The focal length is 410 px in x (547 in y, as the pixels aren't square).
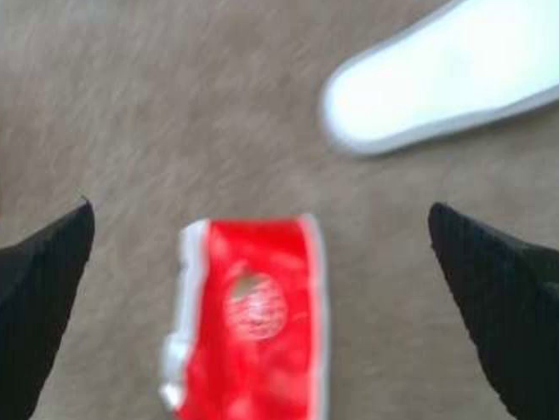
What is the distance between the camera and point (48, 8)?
50.1 centimetres

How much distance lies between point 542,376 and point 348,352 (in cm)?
22.1

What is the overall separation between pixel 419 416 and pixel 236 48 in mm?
324

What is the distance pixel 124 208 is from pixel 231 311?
6.02 inches

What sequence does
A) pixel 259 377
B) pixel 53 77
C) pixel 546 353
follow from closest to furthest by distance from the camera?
1. pixel 546 353
2. pixel 259 377
3. pixel 53 77

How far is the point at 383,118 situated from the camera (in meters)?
0.370

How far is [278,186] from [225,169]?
5.2 cm

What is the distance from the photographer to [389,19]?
462mm

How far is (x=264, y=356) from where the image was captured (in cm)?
26.4

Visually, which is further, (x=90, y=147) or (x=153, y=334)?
(x=90, y=147)

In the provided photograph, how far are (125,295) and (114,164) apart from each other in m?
0.110

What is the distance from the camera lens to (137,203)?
0.364 m

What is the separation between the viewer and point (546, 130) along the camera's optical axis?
0.390 metres

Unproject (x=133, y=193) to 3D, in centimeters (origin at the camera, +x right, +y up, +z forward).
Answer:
(-13.8, 1.1, 36.9)

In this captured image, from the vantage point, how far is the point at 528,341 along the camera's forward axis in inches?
3.67

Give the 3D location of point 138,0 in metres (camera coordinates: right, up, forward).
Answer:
(-0.178, 0.197, 0.497)

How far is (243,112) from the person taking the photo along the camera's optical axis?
0.410 metres

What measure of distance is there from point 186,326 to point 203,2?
341mm

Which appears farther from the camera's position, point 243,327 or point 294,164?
point 294,164

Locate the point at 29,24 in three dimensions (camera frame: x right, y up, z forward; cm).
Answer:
(-31.9, 17.8, 48.7)

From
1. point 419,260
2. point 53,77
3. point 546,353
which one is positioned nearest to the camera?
point 546,353

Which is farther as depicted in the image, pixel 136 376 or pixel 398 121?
pixel 398 121

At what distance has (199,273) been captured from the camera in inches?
10.43
